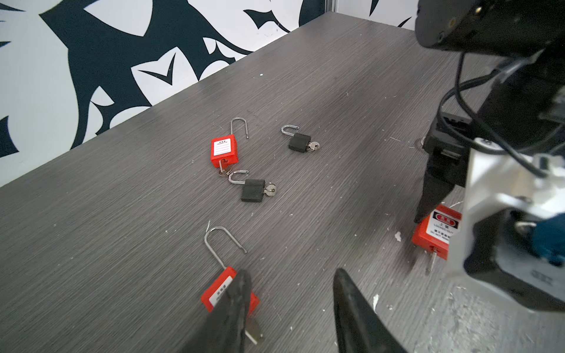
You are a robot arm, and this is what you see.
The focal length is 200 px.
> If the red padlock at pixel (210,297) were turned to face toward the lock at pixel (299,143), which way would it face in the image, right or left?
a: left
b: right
b
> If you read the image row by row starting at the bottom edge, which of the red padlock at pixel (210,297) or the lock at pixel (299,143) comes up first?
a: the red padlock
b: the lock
a
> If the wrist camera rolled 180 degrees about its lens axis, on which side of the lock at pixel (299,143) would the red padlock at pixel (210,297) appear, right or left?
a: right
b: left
a
